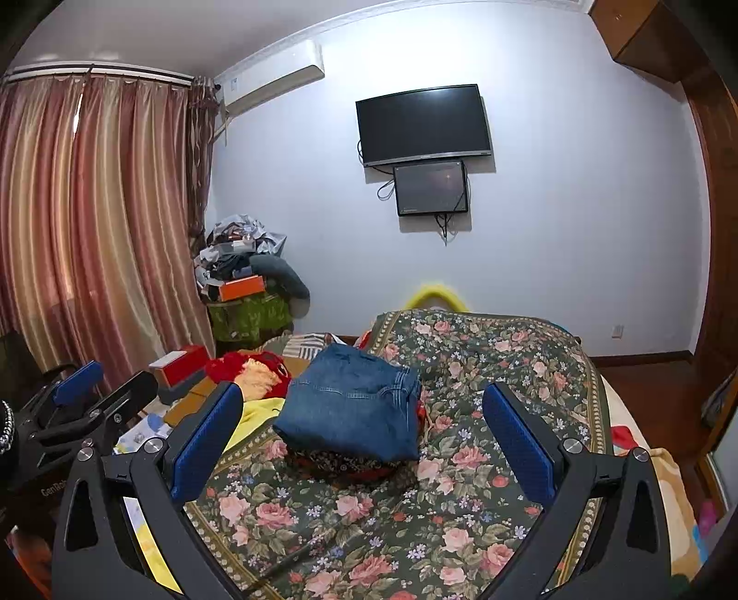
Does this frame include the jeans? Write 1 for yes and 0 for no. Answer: 1
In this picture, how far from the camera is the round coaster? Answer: not in the image
